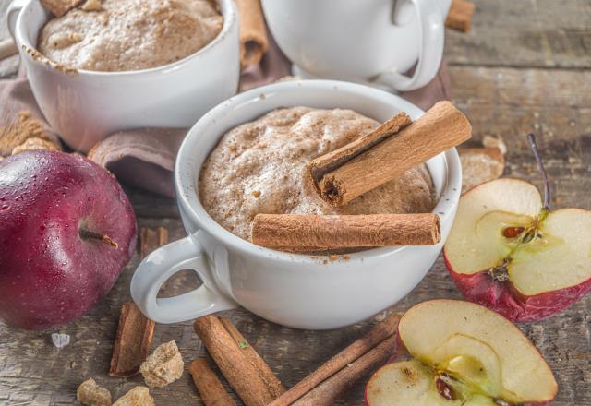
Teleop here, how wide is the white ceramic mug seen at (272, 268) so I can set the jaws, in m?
I'd put it at 0.089 m.

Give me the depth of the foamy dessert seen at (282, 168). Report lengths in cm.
40.6 cm, roughly.

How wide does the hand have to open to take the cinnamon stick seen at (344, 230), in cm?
About 1.1 cm across.

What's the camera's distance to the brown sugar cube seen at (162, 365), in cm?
39.8 cm from the camera.

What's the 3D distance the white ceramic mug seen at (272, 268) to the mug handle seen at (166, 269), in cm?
Around 4.0 cm, point to point.

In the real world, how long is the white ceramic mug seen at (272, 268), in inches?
That's around 4.9 in.

